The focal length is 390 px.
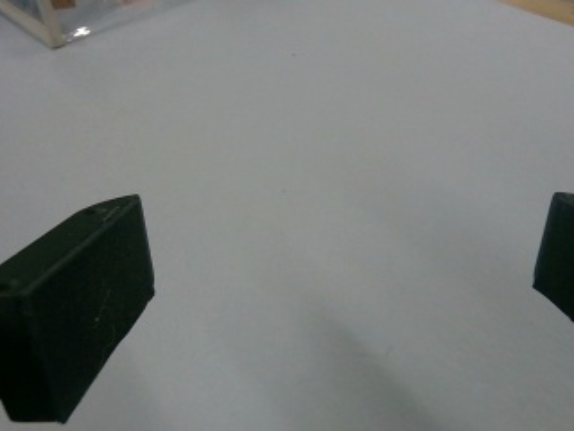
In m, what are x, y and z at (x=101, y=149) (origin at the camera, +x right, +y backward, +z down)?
(-0.116, -0.252, -0.041)

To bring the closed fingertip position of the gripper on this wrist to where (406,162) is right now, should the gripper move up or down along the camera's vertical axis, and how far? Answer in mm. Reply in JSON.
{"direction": "up", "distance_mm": 38}

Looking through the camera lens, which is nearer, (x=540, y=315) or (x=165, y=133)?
(x=540, y=315)

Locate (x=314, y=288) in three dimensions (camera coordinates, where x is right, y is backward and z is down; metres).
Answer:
(0.013, -0.179, 0.033)

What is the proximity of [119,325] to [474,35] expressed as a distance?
0.354 metres

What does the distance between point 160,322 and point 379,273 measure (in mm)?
101

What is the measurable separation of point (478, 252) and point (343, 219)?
0.068 metres

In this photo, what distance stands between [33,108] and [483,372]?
0.322 metres

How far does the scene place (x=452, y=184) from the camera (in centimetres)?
21.3

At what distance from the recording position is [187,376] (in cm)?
15.8

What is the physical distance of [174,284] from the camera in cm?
18.6

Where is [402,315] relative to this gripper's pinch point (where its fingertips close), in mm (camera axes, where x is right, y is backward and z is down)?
(34, -55, 37)

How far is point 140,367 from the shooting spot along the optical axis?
162 mm

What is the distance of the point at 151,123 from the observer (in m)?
0.267

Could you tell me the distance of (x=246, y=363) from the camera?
0.159 meters

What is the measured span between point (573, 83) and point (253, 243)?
25.8 centimetres

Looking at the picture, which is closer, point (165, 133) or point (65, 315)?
point (65, 315)

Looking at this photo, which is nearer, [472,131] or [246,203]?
[246,203]

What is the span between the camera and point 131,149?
250 mm

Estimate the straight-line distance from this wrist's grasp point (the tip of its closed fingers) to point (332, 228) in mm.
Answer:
88

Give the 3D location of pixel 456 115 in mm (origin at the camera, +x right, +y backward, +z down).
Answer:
(113, -251, -66)

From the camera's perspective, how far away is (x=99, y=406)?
15.4cm

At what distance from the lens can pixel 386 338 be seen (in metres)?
0.161

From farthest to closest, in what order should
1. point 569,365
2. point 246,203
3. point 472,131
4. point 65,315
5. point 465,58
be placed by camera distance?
point 465,58 → point 472,131 → point 246,203 → point 569,365 → point 65,315

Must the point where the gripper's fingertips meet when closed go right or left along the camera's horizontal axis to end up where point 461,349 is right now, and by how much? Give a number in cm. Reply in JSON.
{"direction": "right", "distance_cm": 5.5}

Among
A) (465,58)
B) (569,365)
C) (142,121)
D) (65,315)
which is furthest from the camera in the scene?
(465,58)

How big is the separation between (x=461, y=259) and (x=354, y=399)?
0.276ft
